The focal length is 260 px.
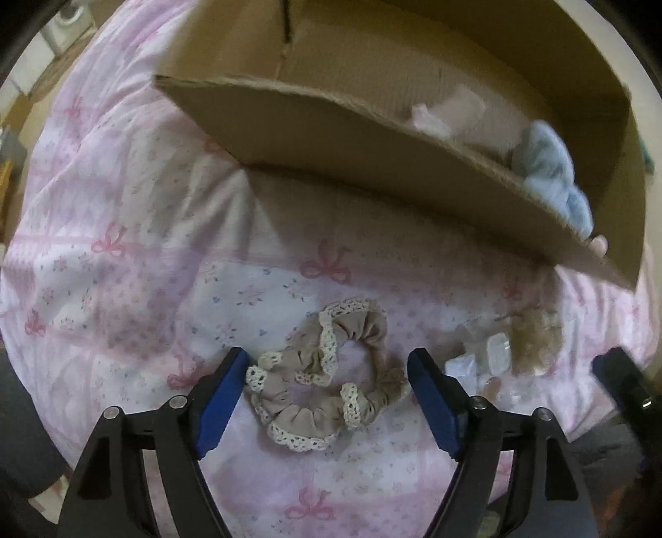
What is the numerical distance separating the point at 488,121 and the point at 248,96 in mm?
181

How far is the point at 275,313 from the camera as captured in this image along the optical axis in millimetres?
111

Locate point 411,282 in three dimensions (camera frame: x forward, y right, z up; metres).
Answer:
(0.127, 0.043, 0.000)

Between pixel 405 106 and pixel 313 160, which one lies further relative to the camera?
pixel 405 106

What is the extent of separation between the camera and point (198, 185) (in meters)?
0.110

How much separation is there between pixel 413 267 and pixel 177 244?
0.118 m

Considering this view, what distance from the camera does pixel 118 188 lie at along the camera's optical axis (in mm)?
97

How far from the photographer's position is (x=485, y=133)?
0.134 metres

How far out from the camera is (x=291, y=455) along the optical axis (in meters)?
0.101

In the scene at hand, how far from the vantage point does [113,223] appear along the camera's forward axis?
9.7 cm

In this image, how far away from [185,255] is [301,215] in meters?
0.058

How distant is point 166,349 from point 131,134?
122mm

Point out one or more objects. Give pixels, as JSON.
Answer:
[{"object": "blue cloth", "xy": [550, 165]}, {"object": "beige lace-edged scrunchie", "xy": [326, 374]}]

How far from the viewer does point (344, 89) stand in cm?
12.1

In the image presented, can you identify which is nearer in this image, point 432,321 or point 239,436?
point 239,436

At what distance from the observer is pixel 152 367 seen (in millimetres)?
97

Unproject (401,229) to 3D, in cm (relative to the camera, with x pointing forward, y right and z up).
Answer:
(12.8, 3.8, 2.7)
